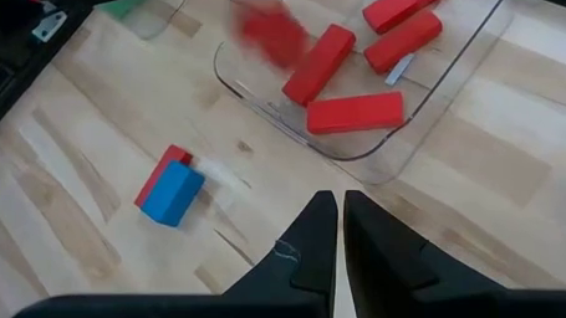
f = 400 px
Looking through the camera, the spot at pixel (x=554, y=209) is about 11.8 in away.
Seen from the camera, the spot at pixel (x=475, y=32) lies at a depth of 14.5 in.
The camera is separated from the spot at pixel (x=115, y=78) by 21.3 in.
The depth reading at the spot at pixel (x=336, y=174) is 14.9 in.
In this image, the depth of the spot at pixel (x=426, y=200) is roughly 13.4 in.
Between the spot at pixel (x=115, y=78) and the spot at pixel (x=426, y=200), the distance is 16.6 in.
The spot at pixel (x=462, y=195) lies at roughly 13.0 in from the camera.
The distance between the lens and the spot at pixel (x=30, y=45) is 23.5 in.
